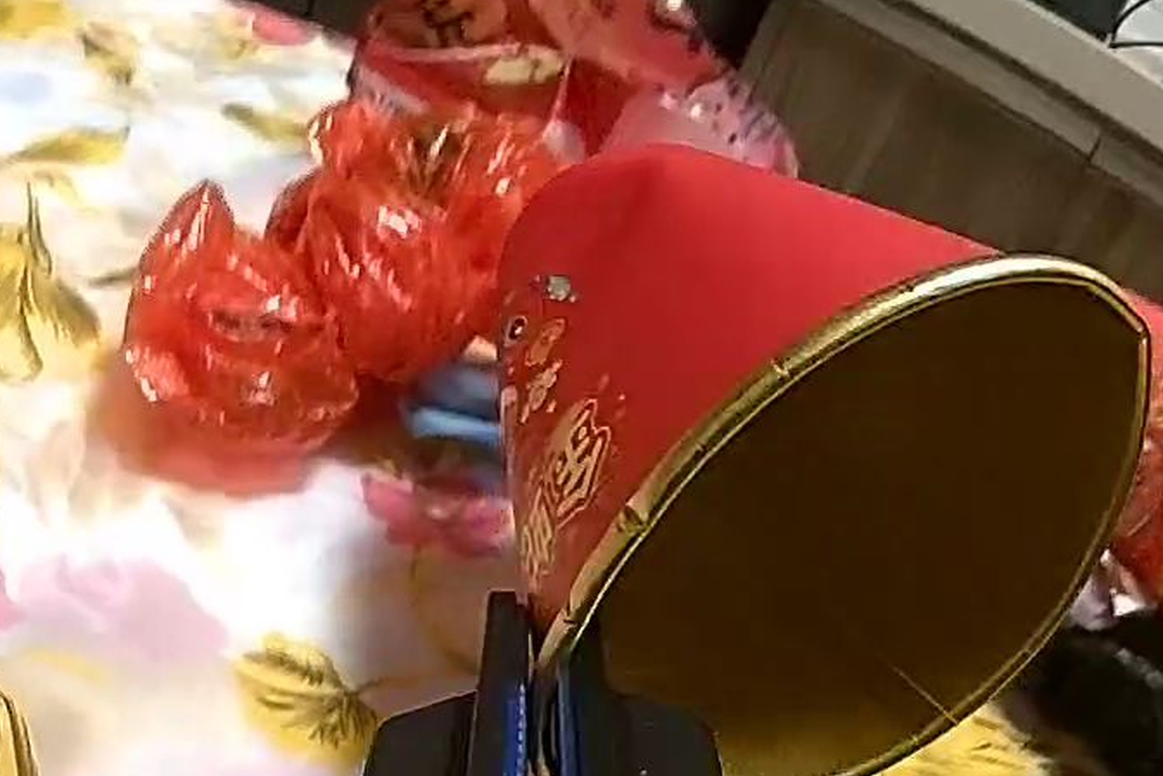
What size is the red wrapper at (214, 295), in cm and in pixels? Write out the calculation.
True span ≈ 5.0 cm
Edge pixels: (181, 197), (270, 455)
Span in the image = √((270 − 181)² + (455 − 197)²) = 273 px
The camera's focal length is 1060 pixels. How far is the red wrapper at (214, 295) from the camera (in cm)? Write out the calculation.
Depth = focal length × true span ÷ span in the image = 1060 × 5.0 ÷ 273 = 19.4 cm
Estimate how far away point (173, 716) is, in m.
0.142
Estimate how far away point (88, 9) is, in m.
0.368
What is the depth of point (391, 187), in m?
0.204
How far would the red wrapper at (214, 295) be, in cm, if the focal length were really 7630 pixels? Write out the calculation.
Depth = focal length × true span ÷ span in the image = 7630 × 5.0 ÷ 273 = 139.7 cm
